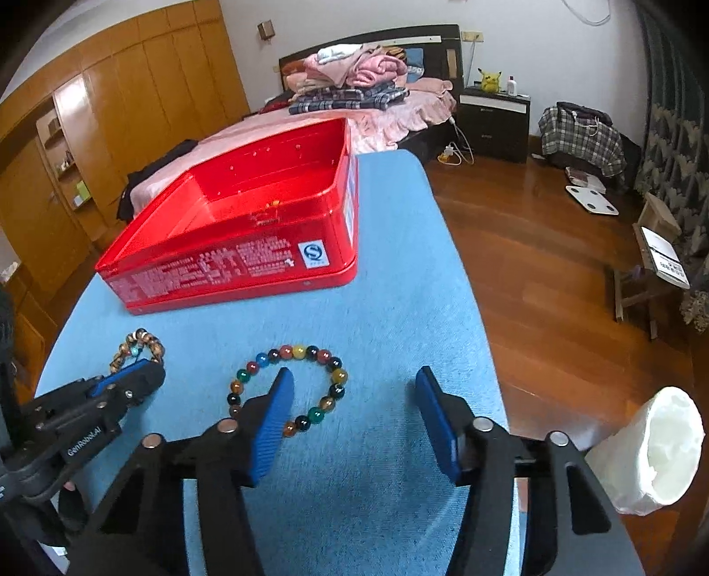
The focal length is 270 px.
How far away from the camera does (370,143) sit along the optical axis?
104.3 cm

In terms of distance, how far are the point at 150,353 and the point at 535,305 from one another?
91.6cm

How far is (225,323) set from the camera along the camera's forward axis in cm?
17.9

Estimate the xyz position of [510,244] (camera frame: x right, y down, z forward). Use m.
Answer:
(0.602, -0.174, 0.928)

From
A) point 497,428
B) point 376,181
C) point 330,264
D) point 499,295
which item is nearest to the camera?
point 497,428

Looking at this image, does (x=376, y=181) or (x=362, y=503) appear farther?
(x=376, y=181)

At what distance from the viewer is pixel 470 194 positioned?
123.3 centimetres

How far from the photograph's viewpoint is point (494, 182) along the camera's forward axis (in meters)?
1.297

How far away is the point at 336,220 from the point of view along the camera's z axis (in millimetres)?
150

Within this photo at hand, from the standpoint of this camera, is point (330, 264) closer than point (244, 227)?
No

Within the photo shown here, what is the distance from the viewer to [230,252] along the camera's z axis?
0.159m

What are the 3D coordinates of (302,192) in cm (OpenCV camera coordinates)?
(-6.1, -11.4, 30.8)

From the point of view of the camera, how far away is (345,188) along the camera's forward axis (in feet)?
0.558

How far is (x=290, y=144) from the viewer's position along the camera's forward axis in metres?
0.312

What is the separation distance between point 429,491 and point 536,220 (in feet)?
4.216

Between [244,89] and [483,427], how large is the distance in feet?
13.344

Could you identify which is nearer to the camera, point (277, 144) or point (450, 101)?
point (277, 144)

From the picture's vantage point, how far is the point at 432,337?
143 millimetres

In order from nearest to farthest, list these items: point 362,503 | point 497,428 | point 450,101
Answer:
point 497,428 < point 362,503 < point 450,101

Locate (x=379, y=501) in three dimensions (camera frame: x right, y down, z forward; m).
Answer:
(0.011, 0.090, 0.089)

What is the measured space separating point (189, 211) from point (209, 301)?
0.713 ft

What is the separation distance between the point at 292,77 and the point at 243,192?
5.464 feet

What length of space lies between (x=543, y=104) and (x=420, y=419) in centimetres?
229.3
